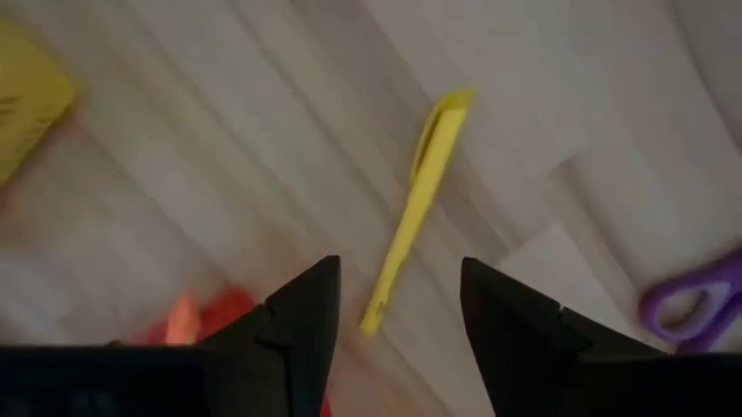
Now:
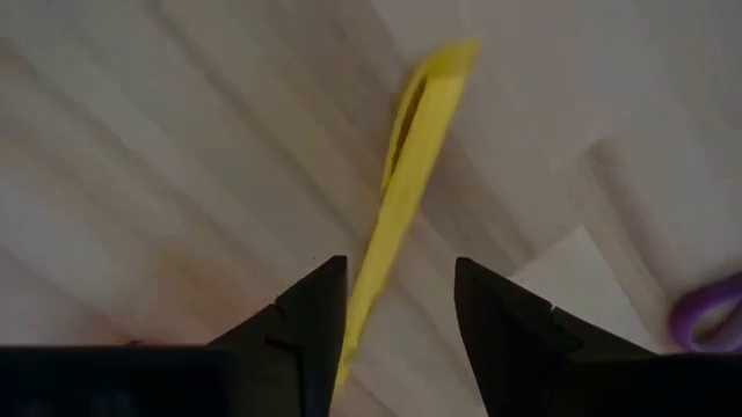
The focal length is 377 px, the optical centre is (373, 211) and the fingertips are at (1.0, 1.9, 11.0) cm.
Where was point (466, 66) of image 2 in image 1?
[467, 102]
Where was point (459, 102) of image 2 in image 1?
[462, 126]
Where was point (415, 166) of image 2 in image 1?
[431, 169]
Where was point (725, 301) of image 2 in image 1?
[689, 295]
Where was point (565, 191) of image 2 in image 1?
[544, 195]
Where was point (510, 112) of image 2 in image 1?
[502, 136]
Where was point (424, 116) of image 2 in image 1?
[438, 135]
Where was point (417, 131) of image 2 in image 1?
[434, 146]
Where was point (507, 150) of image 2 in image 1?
[500, 162]
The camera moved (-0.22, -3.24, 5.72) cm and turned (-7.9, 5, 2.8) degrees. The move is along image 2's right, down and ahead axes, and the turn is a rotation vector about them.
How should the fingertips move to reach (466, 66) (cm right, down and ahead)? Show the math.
Same point in image 1: (467, 102)
Lens distortion: small
Corrected for the turn = (467, 102) rotated by (7.9, -5, -2.8) degrees = (430, 42)
Parallax in x = 430 − 466 = -36 px
Pixels from centre = 430 − 373 = 57 px
Depth = (focal length × move right − pixels from centre × move ahead) / parallax = (377 × (-0.22) − 57 × 5.72) / (-36) = (-82.94 − 326.04) / (-36) = -408.98 / (-36) = 11.4 cm
Right of the camera = (x − centre x) × depth / focal length = (466 − 373) × 11.4 / 377 = 2.8 cm
Down from the camera = (y − centre y) × depth / focal length = (66 − 211) × 11.4 / 377 = -4.4 cm
Offset = (right, down, depth) − fingertips = (2.8, -4.4, 11.4) − (1.0, 1.9, 11.0) = (1.8, -6.3, 0.4) cm
If I closed now, would that point be between the fingertips? no
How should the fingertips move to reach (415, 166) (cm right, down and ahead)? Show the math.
Same point in image 1: (431, 169)
Lens distortion: small
Corrected for the turn = (431, 169) rotated by (7.9, -5, -2.8) degrees = (395, 114)
Parallax in y = 114 − 166 = -52 px
Pixels from centre = 114 − 211 = -97 px
Depth = (focal length × move down − pixels from centre × move ahead) / parallax = (377 × (-3.24) − (-97) × 5.72) / (-52) = (-1221.48 − (-554.84)) / (-52) = -666.64 / (-52) = 12.8 cm
Right of the camera = (x − centre x) × depth / focal length = (415 − 373) × 12.8 / 377 = 1.4 cm
Down from the camera = (y − centre y) × depth / focal length = (166 − 211) × 12.8 / 377 = -1.5 cm
Offset = (right, down, depth) − fingertips = (1.4, -1.5, 12.8) − (1.0, 1.9, 11.0) = (0.4, -3.4, 1.8) cm
If I closed now, would that point be between the fingertips? no
